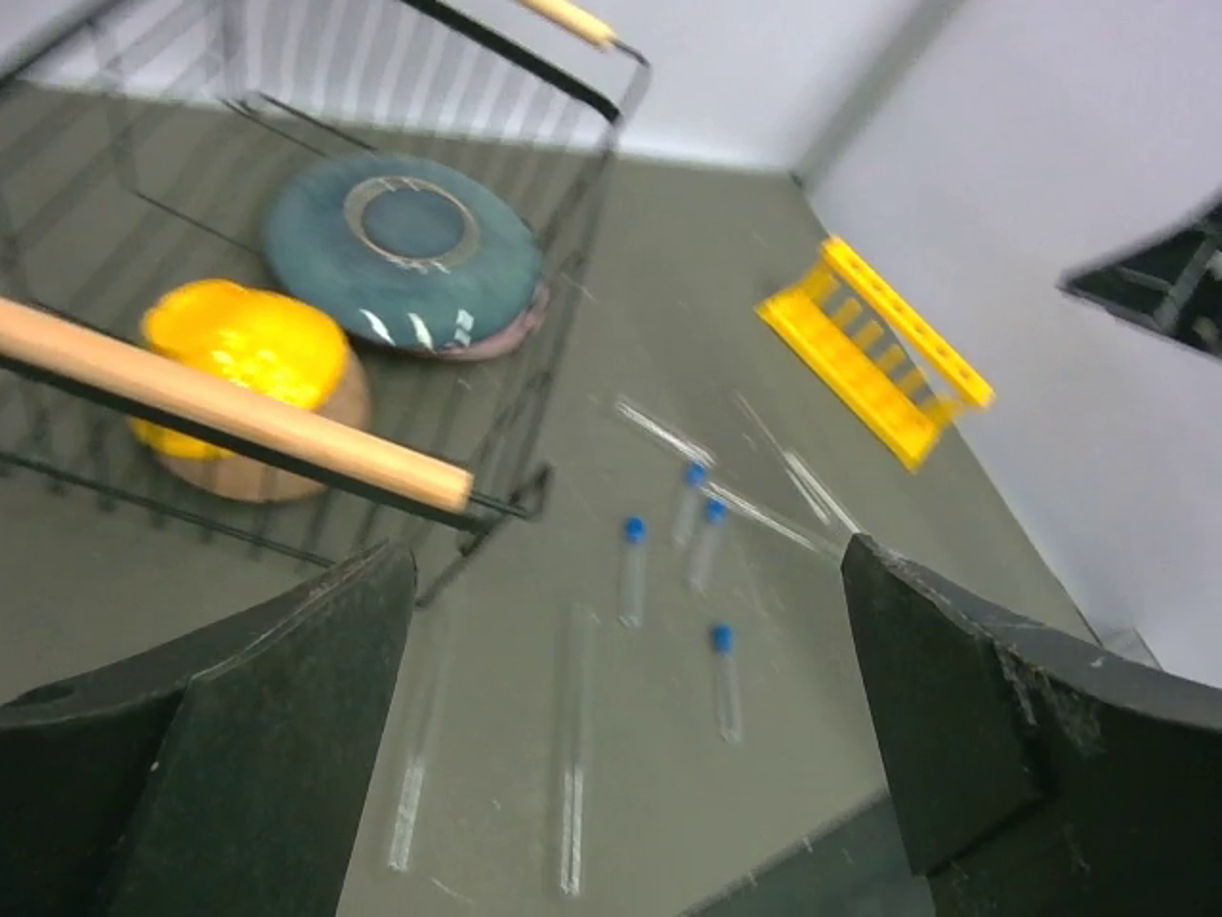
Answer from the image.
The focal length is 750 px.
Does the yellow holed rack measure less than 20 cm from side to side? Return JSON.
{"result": true}
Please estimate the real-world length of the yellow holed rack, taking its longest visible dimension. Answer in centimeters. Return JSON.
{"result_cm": 22.6}
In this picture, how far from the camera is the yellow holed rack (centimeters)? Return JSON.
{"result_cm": 83.0}
